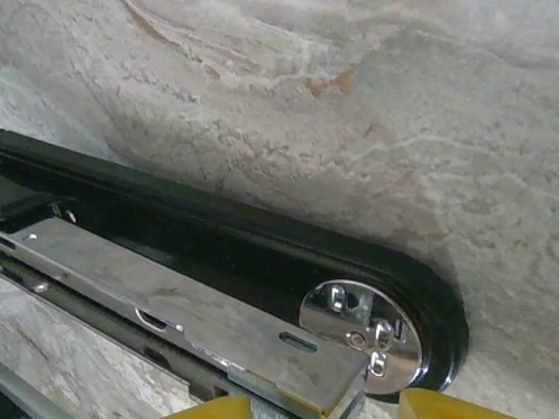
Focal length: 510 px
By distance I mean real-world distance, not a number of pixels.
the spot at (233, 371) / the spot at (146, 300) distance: 26 millimeters
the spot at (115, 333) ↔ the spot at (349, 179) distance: 66 millimeters
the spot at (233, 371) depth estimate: 98 millimeters
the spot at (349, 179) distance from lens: 112 millimeters
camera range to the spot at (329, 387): 91 millimeters
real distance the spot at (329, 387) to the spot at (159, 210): 65 millimeters
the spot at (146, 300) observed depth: 112 millimeters
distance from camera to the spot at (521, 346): 96 millimeters
